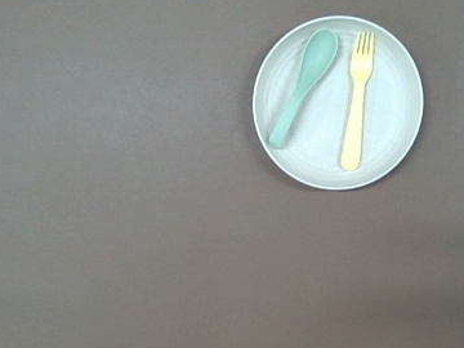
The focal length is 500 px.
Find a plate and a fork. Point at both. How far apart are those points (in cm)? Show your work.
Plate: pixel (395, 98), depth: about 60.2 cm
Fork: pixel (365, 43), depth: about 58.6 cm
Gap across the image: about 7.2 cm
Depth gap = 60.2 - 58.6 = 1.6 cm
Straight-line distance = sqrt(gap across the image^2 + depth gap^2) = sqrt(7.2^2 + 1.6^2) = 7.4 cm
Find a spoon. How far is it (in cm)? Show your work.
Location: (322, 45)
Edges: (282, 148), (328, 30)
Apparent size = sqrt((328 - 282)^2 + (148 - 30)^2) = 127 px
Physical size: about 14.6 cm
Distance = focal length * physical size / apparent size = 500 * 14.6 / 127 = 57.5 cm
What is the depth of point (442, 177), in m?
0.622
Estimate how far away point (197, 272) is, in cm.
64.5
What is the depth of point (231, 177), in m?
0.626
